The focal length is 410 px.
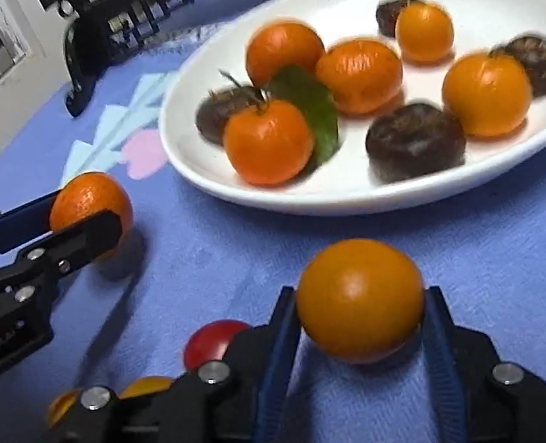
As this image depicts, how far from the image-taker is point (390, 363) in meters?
0.13

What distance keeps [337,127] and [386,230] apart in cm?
5.7

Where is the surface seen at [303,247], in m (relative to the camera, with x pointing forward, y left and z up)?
(0.175, -0.013, -0.011)

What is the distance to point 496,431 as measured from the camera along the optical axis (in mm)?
60

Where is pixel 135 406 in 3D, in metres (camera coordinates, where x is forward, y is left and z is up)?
(0.081, 0.033, -0.041)

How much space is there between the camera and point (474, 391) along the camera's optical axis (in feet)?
0.23

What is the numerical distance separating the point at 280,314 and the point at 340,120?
0.427 ft

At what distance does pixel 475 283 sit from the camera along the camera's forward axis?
0.13m

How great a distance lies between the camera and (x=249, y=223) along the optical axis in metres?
0.20

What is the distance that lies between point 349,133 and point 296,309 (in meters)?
0.11

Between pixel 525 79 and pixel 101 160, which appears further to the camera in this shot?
pixel 101 160

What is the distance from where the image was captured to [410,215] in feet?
0.54

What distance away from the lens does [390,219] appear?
166 mm

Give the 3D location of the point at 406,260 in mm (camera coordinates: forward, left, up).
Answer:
(112, -38, -12)

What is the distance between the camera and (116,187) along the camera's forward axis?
0.614 feet

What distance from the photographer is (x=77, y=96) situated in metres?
0.40

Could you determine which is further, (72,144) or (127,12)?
(127,12)

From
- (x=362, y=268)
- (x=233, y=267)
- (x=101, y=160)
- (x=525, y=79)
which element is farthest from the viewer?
(x=101, y=160)

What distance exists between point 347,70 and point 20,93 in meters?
1.30

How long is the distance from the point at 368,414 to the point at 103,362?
127 mm

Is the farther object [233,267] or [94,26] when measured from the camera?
[94,26]

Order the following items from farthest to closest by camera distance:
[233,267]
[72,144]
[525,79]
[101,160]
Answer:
1. [72,144]
2. [101,160]
3. [233,267]
4. [525,79]

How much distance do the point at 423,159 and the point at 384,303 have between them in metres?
0.07
